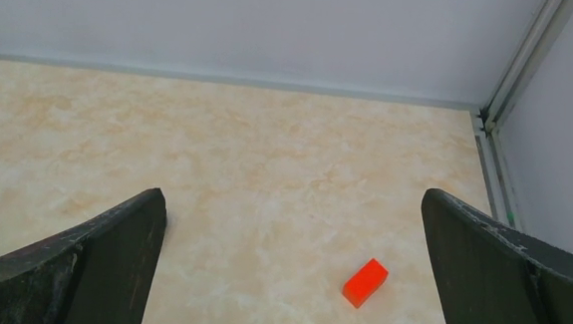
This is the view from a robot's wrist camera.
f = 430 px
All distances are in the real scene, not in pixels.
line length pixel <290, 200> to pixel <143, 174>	204 mm
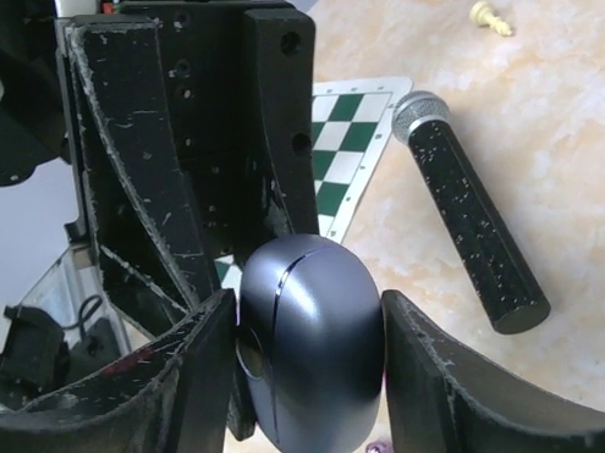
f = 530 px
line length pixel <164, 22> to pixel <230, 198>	63 mm
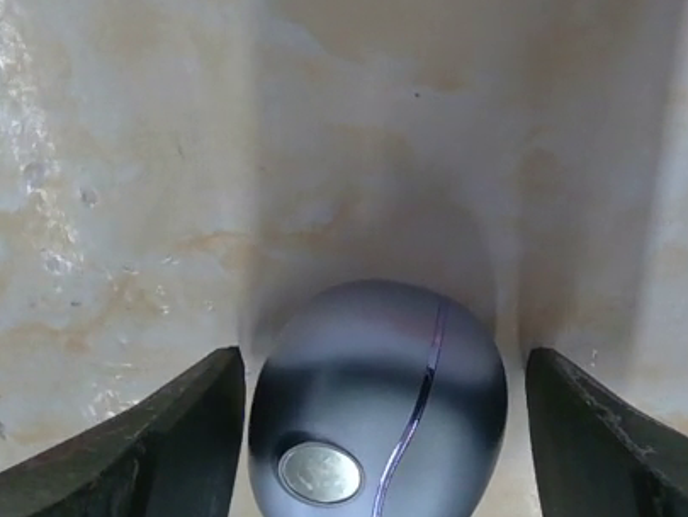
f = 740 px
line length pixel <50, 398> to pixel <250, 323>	56 mm
